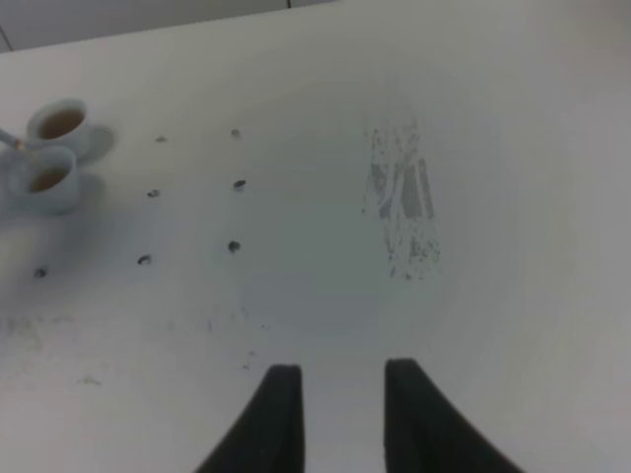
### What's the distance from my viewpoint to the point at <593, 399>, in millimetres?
102 millimetres

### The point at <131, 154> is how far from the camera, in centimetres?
57.8 centimetres

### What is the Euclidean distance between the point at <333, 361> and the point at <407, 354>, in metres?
0.050 metres

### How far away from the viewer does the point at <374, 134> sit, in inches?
21.3 inches

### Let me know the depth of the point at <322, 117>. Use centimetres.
56.8 centimetres

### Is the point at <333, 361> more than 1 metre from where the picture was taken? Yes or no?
No

